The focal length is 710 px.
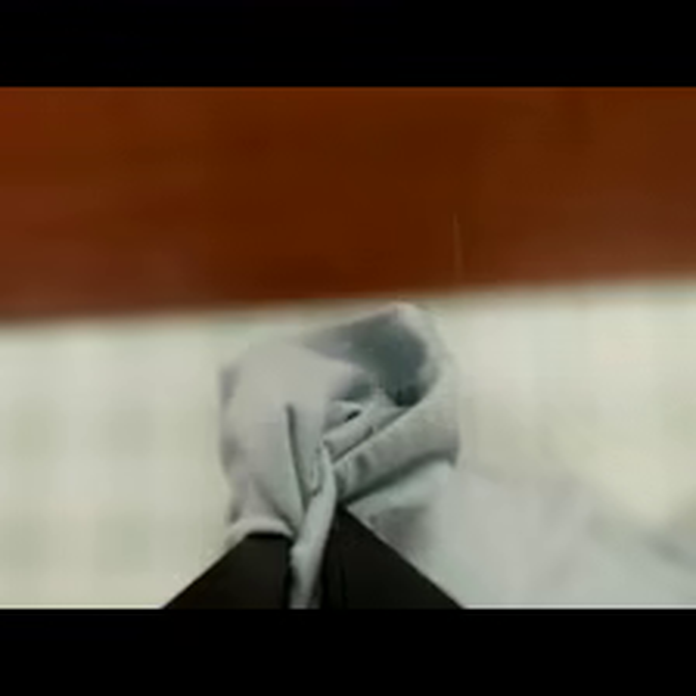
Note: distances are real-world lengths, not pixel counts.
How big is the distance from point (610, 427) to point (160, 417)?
1.011 feet

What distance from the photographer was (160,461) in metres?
0.513

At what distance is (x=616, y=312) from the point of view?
0.482 metres

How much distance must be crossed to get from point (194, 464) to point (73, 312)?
15.9 cm

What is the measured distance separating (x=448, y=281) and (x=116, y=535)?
0.297 m

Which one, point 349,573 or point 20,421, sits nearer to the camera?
point 349,573

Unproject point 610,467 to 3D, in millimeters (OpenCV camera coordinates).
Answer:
(194, 51, 450)

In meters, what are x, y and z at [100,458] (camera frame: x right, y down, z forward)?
(-0.148, 0.053, 0.522)

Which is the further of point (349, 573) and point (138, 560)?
point (138, 560)

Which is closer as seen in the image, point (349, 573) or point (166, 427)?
point (349, 573)

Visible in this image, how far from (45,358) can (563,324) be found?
1.247 feet

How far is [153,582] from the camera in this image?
0.492 meters

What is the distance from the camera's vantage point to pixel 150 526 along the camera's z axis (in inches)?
19.90

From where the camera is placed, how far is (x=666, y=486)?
441 millimetres

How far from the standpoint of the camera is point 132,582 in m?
0.494

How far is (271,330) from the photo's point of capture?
52.1cm

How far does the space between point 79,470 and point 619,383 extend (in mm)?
381

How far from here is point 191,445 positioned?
0.511m

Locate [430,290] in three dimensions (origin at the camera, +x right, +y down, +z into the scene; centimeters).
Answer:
(9.1, -6.9, 50.7)

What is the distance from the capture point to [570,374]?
474 millimetres

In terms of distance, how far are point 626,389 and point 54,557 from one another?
410mm
